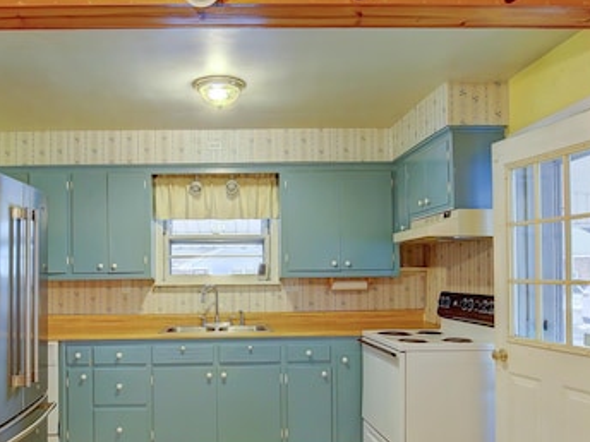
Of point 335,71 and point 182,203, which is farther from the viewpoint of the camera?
point 182,203

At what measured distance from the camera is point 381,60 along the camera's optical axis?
2.99m

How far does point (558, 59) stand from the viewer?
294 centimetres

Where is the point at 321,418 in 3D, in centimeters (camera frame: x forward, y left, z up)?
(364, -18, -143)

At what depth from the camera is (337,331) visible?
3861 millimetres

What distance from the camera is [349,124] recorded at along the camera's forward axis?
4.21m

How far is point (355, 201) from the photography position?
4200 mm

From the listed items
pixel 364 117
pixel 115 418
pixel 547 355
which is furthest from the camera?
pixel 364 117

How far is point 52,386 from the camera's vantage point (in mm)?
3403

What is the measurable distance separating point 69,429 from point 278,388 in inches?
60.2

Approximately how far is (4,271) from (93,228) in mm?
1842

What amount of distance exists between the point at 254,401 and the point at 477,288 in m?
1.70

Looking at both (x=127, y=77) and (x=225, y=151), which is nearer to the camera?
(x=127, y=77)

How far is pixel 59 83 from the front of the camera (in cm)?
299

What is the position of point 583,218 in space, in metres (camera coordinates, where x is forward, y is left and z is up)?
(2.55, -1.29, 0.00)

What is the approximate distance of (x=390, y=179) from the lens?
168 inches

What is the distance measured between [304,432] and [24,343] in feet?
7.10

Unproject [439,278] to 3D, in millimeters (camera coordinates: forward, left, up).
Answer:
(4120, -1089, -457)

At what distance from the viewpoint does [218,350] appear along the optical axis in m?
3.57

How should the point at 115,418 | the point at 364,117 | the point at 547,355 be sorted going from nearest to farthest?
1. the point at 547,355
2. the point at 115,418
3. the point at 364,117

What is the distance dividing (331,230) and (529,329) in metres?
1.70

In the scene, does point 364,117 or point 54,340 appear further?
point 364,117

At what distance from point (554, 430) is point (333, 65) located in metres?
2.17
